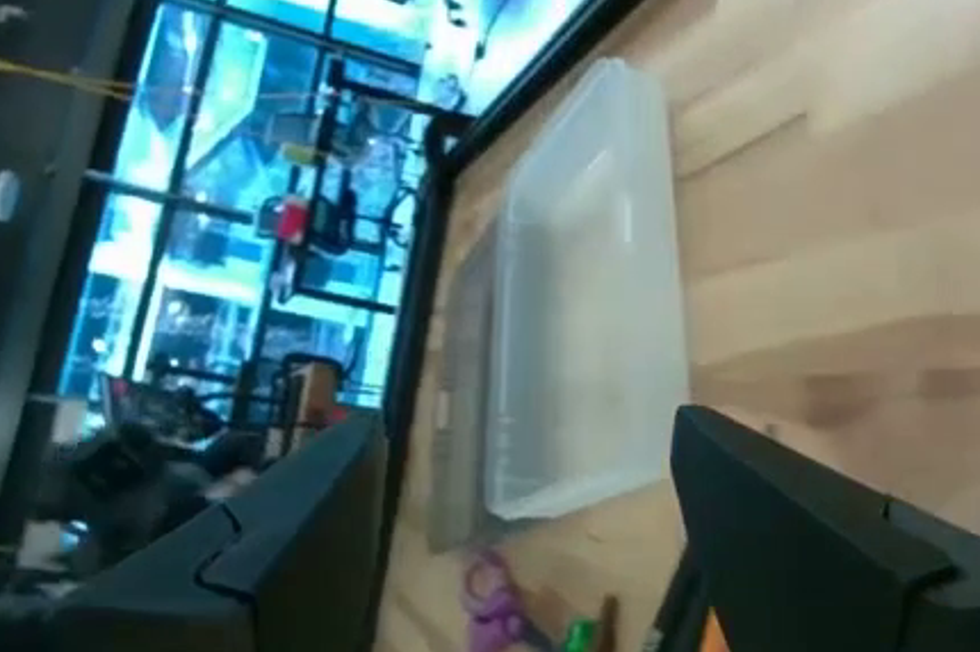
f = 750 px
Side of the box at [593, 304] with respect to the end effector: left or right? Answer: right
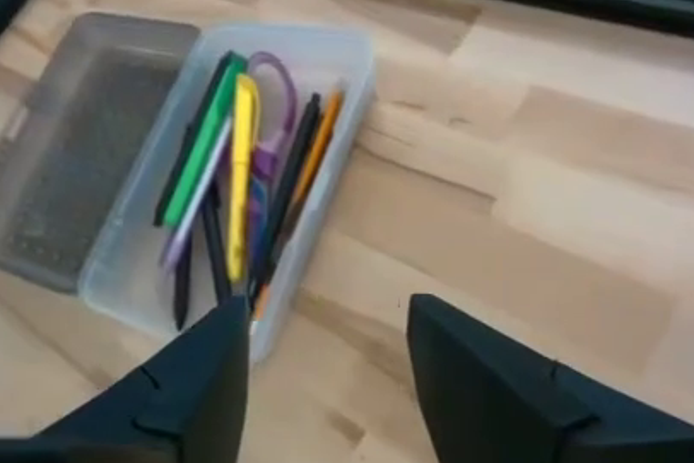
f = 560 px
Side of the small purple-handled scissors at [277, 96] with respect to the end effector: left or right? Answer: left
